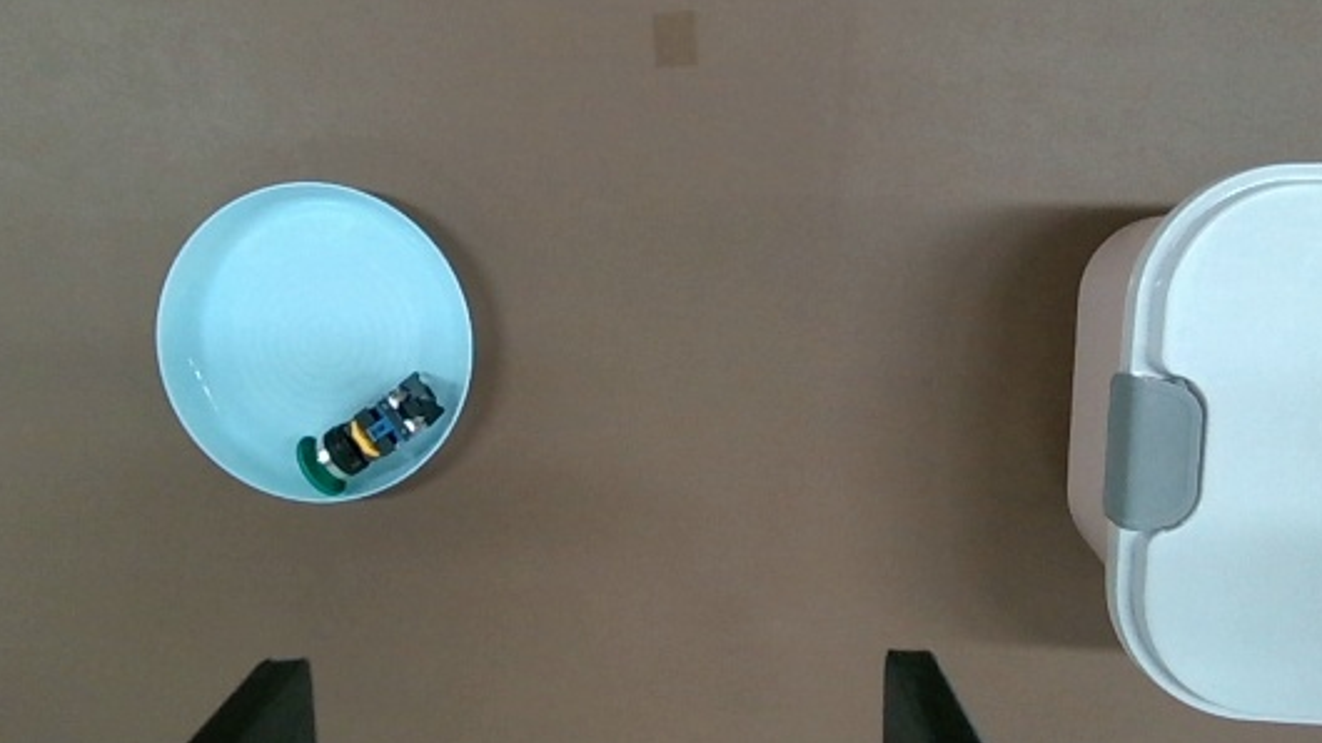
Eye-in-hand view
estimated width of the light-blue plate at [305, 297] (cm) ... 18.5
